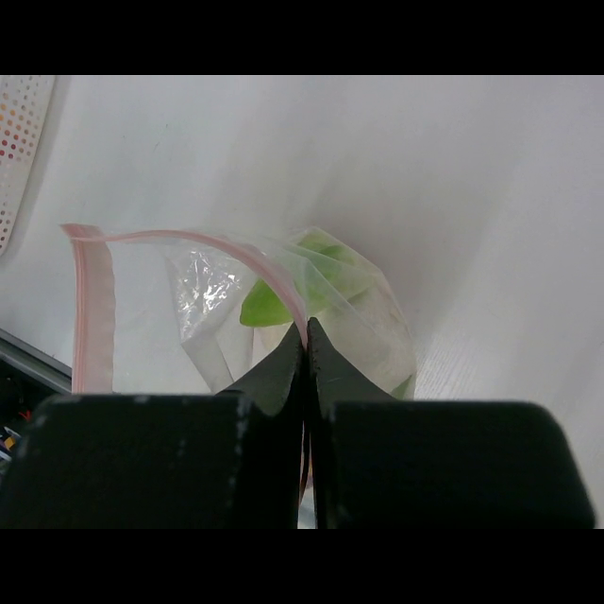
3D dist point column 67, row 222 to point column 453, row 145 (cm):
47
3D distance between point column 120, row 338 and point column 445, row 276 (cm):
39
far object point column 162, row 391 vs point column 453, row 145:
point column 162, row 391
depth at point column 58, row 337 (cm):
47
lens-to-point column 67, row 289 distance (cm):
47
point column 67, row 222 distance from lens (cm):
47
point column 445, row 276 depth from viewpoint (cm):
39
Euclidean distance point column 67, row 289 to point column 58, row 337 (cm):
6
